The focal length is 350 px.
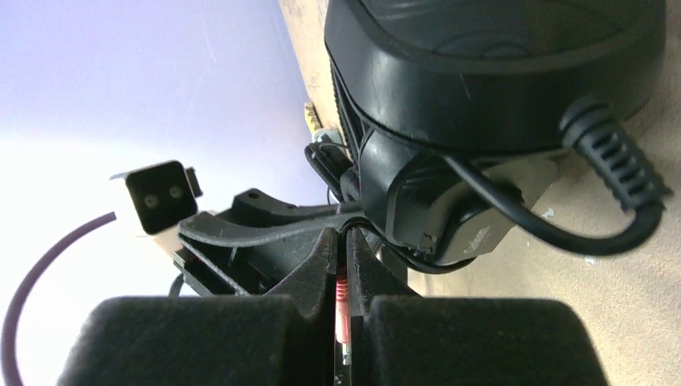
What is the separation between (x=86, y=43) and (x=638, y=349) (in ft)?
2.20

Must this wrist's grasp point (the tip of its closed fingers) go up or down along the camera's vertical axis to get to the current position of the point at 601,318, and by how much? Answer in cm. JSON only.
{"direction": "down", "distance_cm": 3.3}

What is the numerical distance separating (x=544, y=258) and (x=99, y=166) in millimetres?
629

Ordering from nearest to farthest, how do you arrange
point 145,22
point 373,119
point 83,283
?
point 373,119 → point 145,22 → point 83,283

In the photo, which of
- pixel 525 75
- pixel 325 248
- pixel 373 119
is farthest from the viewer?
pixel 325 248

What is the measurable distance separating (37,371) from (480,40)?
865 mm

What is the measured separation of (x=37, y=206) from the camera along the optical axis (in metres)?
0.54

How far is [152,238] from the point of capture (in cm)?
22.7

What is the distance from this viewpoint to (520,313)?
0.110ft

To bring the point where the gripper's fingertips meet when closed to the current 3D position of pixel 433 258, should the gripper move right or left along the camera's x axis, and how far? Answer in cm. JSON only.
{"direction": "right", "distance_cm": 3.4}

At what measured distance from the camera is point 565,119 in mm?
76

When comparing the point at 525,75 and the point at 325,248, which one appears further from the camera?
the point at 325,248

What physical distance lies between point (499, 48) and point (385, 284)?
2.34 inches

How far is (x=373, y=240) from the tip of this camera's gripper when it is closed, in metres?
0.02

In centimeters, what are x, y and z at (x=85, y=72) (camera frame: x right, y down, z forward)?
(-38.5, -18.6, 50.8)

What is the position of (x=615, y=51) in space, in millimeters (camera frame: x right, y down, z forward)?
(56, -31, 72)

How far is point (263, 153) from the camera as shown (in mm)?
618

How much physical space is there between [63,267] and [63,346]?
0.515ft

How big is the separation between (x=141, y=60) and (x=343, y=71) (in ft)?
1.82

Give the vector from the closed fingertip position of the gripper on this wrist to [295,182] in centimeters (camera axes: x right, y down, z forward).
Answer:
(-9.4, -4.5, 50.3)

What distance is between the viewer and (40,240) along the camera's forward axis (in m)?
0.56

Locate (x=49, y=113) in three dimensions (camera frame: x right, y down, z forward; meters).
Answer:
(-0.442, -0.126, 0.511)

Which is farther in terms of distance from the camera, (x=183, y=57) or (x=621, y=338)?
(x=183, y=57)

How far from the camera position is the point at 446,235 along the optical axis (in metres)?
0.12

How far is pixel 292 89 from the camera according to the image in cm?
59.5

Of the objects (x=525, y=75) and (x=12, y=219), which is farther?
(x=12, y=219)

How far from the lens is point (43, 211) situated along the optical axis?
0.55 meters
